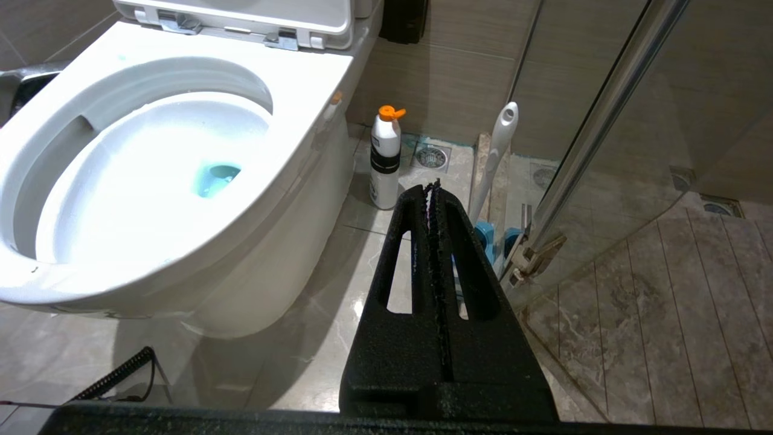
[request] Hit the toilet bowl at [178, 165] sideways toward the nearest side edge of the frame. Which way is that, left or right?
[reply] left
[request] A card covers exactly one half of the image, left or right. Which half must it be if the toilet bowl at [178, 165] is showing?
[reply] right
